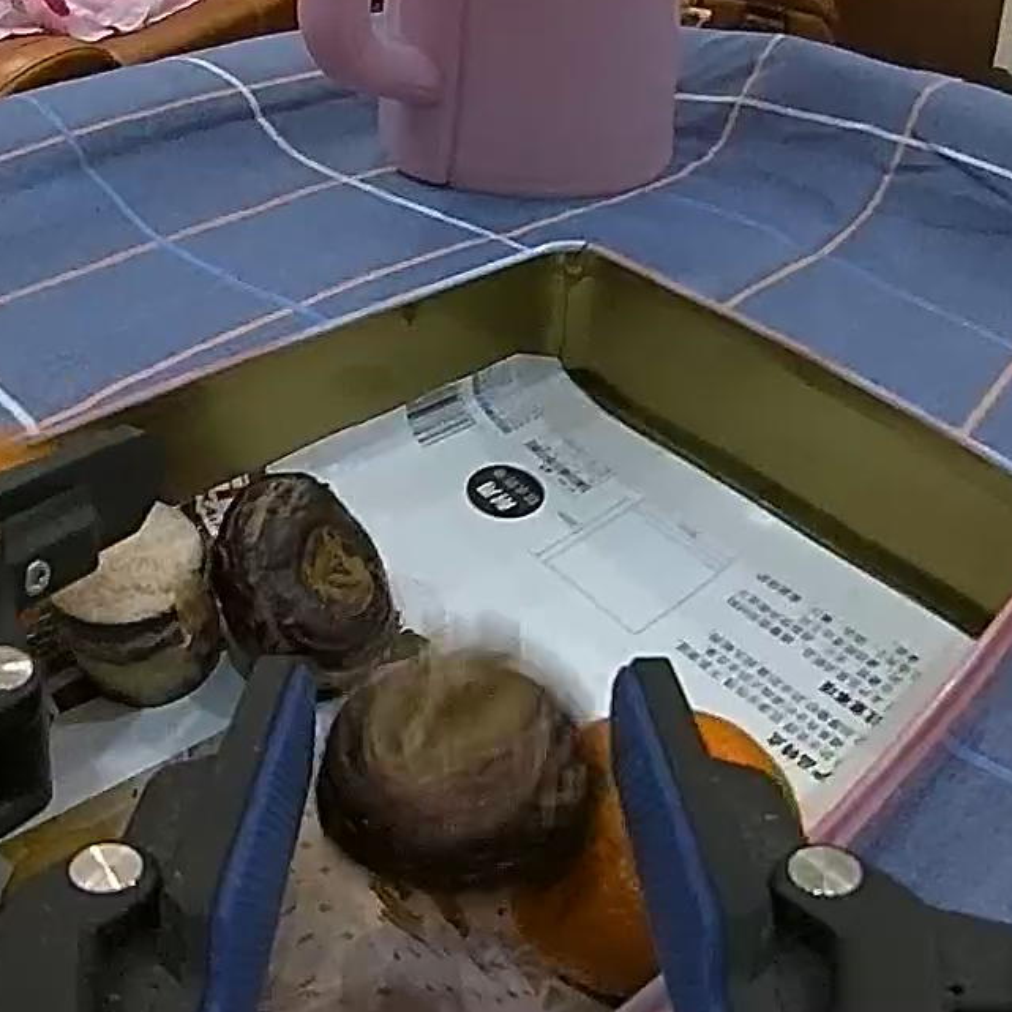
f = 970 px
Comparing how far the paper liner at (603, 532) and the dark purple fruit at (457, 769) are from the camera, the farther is the paper liner.
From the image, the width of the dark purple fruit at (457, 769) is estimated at 32 mm.
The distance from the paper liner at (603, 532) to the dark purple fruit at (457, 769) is 131 mm.
